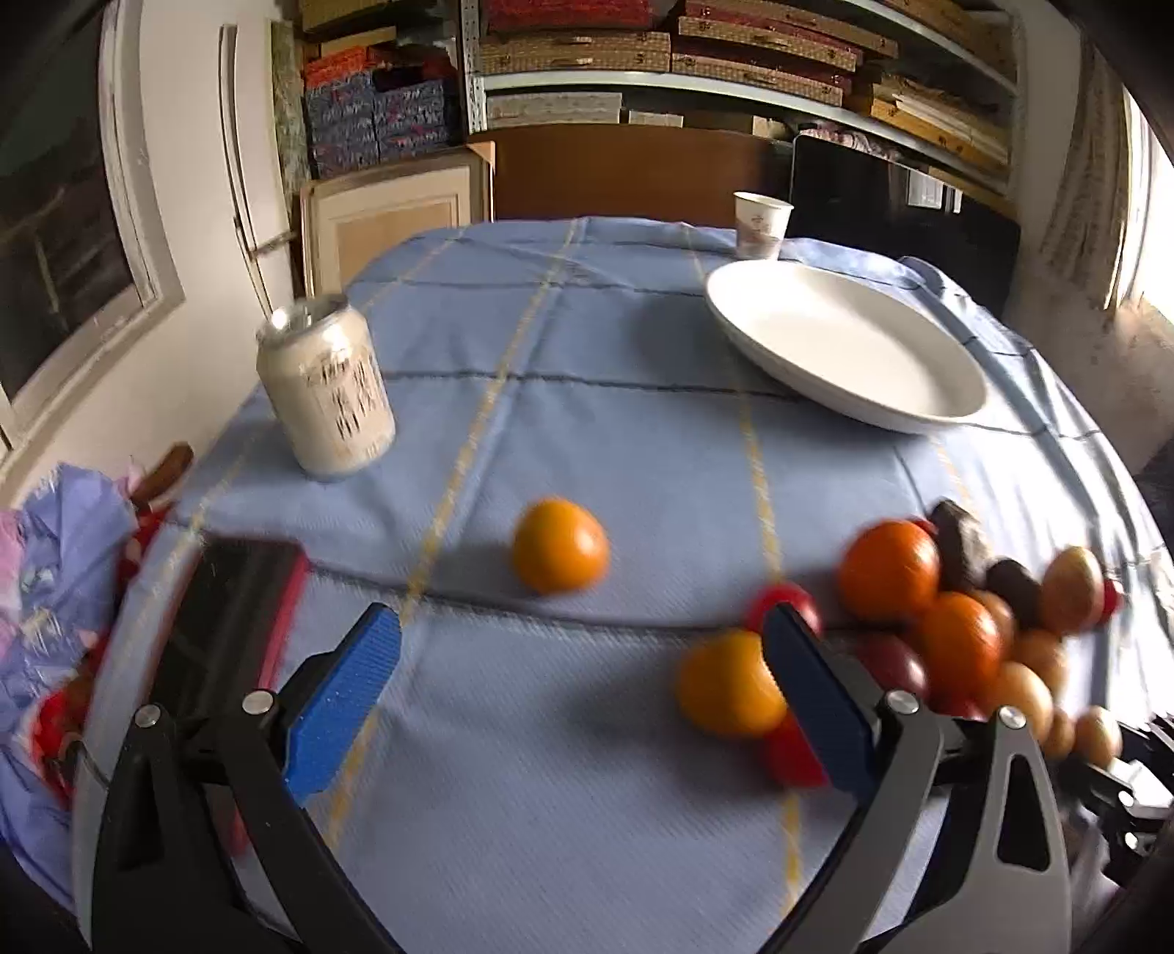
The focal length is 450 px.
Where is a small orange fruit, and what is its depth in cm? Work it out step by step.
Position in the image: (560, 545)
Opposite edges: (510, 547), (610, 547)
Size in the image = 610 - 510 = 100 px
Physical size ~ 4.0 cm
Depth = focal length * physical size / size in the image = 450 * 4.0 / 100 = 18.0 cm
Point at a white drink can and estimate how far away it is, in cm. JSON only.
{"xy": [327, 386], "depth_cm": 19.2}
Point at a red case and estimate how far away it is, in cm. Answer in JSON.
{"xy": [235, 624], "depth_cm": 15.8}
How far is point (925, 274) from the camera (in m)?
0.523
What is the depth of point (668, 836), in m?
0.115
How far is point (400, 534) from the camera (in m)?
0.207
